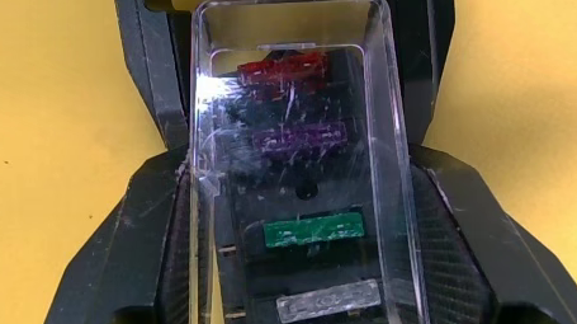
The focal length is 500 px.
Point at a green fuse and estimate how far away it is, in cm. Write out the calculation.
Pixel: (294, 233)
Edges: (265, 236), (361, 223)
Apparent span = sqrt((361 - 265)**2 + (236 - 223)**2) = 97 px
Real span ~ 1.7 cm
Distance from the camera = focal length * real span / apparent span = 500 * 1.7 / 97 = 8.8 cm
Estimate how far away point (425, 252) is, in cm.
7.9
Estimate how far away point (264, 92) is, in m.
0.098
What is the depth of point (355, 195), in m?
0.091
